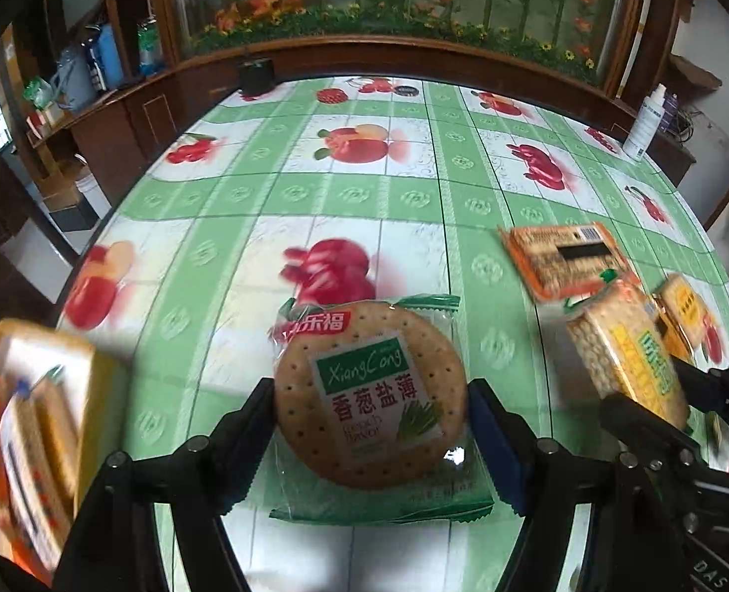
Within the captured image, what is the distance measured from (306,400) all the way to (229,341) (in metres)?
0.09

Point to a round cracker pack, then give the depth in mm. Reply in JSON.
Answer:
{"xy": [369, 395], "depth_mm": 103}

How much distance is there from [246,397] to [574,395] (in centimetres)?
18.8

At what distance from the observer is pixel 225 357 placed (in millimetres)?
158

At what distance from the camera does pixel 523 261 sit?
17.8 centimetres

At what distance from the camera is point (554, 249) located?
0.18m

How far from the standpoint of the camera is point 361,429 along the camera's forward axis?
3.86 inches

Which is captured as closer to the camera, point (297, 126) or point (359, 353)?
point (359, 353)

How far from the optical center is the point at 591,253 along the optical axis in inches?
7.03

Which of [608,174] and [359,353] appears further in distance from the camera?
[608,174]

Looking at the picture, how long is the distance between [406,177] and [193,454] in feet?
0.81

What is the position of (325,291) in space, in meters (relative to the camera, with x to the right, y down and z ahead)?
(-0.023, -0.003, 0.182)

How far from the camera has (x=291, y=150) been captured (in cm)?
27.1

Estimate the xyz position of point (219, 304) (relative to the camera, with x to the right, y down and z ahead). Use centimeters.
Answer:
(-9.1, 0.5, 17.6)

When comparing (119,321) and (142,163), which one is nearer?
(119,321)

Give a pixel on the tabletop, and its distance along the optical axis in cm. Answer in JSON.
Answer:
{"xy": [355, 196], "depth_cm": 23.1}

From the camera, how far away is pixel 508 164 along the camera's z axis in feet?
0.89

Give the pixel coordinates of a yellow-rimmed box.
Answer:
[98, 392]

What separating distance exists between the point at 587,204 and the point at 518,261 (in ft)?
0.54

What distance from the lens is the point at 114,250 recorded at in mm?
199
